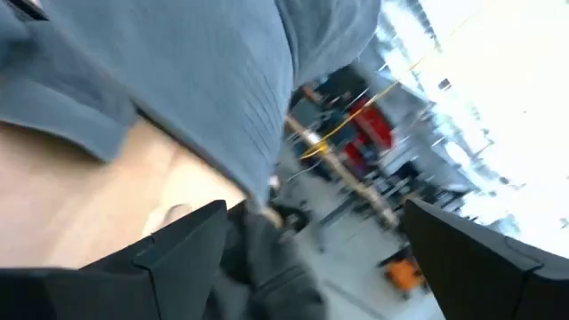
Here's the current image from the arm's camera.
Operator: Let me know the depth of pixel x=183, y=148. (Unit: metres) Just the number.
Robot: 0.592
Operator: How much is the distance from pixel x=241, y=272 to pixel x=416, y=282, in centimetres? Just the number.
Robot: 407.5
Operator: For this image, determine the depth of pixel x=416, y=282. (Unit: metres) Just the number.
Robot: 3.676
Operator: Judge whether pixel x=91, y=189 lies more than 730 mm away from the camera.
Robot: No
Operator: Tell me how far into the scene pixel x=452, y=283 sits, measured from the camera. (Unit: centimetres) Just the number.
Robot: 7.8
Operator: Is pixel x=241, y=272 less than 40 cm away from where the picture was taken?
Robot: Yes
